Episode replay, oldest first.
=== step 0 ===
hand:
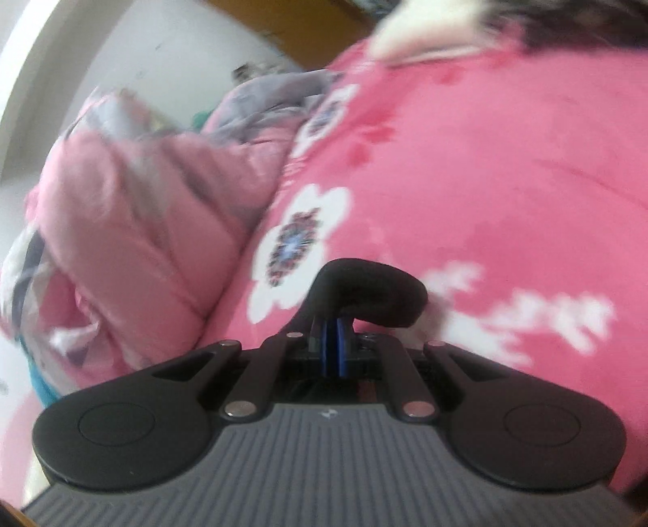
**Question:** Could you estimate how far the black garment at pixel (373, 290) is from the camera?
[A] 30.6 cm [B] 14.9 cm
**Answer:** B

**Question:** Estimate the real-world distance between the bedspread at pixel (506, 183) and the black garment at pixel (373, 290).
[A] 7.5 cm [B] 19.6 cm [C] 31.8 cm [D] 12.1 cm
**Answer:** D

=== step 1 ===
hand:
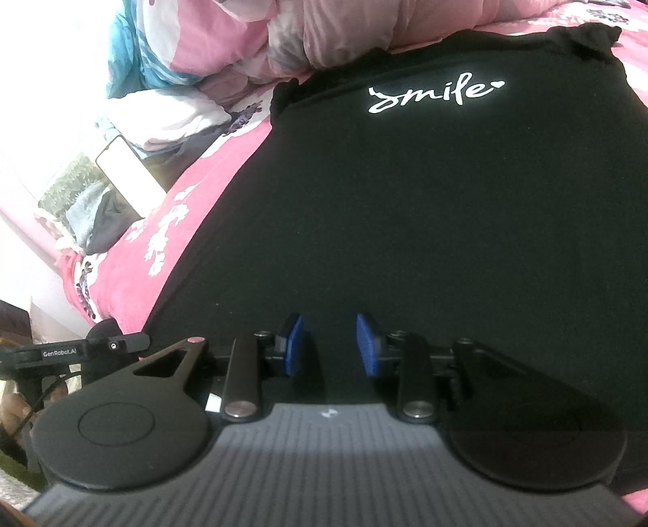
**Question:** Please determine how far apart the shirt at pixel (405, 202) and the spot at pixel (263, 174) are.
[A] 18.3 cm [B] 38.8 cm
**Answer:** A

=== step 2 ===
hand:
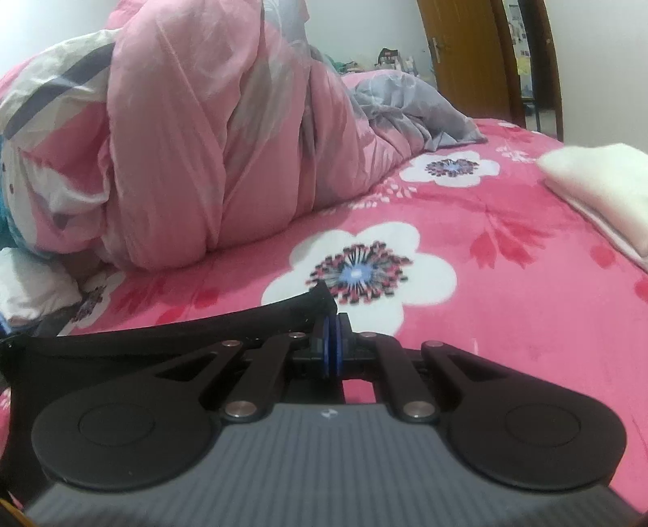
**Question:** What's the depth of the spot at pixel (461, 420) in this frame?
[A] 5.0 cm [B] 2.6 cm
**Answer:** A

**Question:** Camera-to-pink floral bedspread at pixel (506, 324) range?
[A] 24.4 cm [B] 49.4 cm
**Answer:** A

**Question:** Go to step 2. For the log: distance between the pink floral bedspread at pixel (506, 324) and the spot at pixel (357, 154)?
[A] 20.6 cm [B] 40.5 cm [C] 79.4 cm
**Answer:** B

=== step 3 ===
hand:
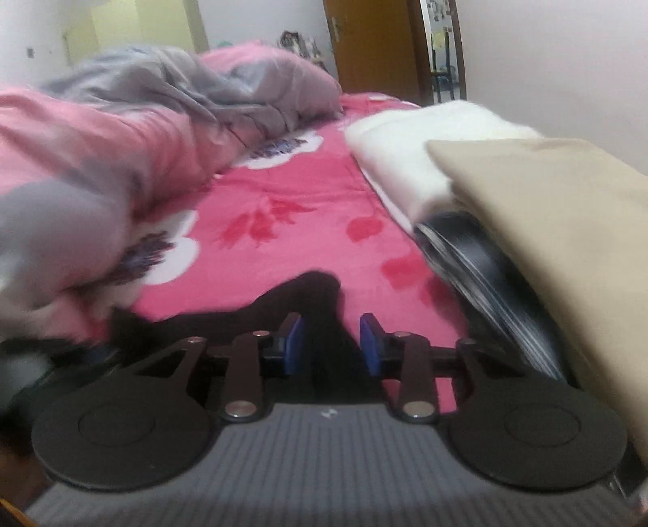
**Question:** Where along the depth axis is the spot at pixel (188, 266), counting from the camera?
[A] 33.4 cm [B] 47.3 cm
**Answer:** A

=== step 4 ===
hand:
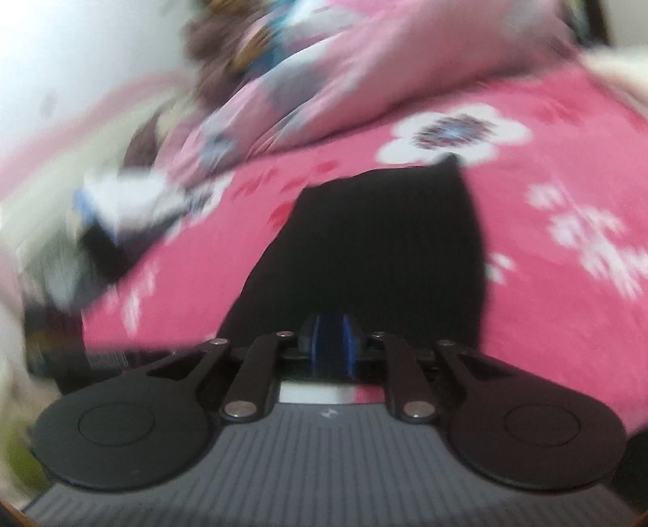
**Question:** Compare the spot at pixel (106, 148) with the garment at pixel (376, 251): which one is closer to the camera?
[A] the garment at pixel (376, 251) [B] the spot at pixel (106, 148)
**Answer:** A

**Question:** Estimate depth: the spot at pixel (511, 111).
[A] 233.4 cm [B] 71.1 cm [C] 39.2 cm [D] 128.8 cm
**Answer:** C

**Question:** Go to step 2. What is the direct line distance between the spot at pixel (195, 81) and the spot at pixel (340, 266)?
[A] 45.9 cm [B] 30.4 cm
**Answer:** B

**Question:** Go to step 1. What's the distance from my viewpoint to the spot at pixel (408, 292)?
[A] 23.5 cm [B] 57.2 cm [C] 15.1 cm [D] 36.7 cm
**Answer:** C

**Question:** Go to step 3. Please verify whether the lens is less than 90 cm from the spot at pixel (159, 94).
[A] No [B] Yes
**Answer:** B

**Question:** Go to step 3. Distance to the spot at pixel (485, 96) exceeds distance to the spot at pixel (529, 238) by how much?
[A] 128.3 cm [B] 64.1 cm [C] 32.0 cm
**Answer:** A

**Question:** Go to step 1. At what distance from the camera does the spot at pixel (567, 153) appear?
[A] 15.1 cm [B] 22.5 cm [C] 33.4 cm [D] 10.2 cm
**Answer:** A

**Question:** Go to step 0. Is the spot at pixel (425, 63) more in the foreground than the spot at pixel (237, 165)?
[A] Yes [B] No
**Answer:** A

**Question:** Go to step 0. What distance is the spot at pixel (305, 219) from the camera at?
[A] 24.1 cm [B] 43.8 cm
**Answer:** B

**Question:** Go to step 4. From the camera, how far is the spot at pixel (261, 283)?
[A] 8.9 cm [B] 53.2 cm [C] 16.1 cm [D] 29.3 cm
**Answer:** D

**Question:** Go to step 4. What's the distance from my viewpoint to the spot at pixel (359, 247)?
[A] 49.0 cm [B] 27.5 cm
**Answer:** B

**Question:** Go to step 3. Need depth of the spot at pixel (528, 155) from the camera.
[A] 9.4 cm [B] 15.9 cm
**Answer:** B

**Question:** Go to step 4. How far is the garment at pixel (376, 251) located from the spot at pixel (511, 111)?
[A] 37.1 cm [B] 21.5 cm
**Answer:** A

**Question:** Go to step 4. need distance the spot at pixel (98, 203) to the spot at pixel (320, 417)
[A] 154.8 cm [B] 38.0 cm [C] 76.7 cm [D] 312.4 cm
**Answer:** C

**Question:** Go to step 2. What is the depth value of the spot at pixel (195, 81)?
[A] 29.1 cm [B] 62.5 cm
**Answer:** A

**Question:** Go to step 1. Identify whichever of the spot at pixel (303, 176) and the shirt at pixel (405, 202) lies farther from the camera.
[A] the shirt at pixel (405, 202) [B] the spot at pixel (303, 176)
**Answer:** B

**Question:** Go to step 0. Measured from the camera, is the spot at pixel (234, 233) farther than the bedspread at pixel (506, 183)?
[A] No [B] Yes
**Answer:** B

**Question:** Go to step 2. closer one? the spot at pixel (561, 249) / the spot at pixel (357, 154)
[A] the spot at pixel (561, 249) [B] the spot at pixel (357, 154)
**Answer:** A

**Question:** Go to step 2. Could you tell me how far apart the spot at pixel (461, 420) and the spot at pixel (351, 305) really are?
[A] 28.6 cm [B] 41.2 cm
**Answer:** A

